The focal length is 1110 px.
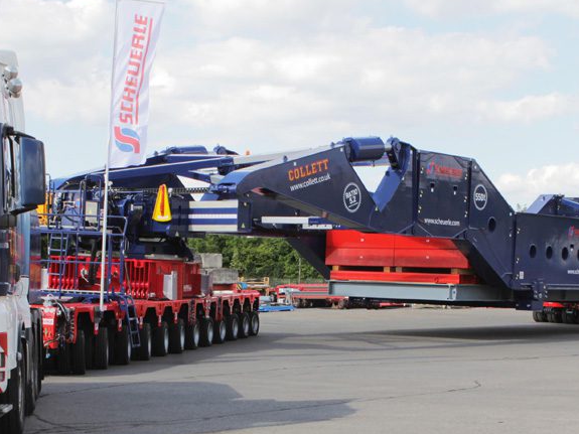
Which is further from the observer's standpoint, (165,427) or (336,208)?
(336,208)

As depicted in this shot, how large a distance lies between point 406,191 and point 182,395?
10.8 m

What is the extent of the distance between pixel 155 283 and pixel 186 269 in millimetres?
1904

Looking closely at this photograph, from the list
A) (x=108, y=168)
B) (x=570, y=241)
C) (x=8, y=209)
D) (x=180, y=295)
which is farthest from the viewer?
(x=570, y=241)

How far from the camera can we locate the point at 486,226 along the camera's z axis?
85.3ft

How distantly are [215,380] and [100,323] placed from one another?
2797 mm

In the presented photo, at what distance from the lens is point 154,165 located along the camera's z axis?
21916 mm

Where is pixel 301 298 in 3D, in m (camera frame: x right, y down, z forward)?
(0.55, 3.74, 50.64)

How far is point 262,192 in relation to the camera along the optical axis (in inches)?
812

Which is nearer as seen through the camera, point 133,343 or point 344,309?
point 133,343

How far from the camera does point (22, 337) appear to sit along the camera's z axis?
10.8 m

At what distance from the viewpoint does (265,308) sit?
46.9 meters

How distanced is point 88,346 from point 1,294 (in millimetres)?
9042

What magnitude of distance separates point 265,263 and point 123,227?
55786 millimetres

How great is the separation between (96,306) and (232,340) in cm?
886

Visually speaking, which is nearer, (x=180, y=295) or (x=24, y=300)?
(x=24, y=300)

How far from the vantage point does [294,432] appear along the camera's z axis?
10.8m

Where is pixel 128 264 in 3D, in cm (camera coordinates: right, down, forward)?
(-304, 89, 2087)

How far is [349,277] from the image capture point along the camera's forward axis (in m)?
26.2

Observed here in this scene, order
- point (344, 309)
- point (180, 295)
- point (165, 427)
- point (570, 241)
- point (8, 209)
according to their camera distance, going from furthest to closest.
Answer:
1. point (344, 309)
2. point (570, 241)
3. point (180, 295)
4. point (165, 427)
5. point (8, 209)

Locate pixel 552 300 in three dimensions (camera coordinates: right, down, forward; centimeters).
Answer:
(683, 217, 2873)

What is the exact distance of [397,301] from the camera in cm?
2590

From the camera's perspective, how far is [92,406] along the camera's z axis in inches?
517
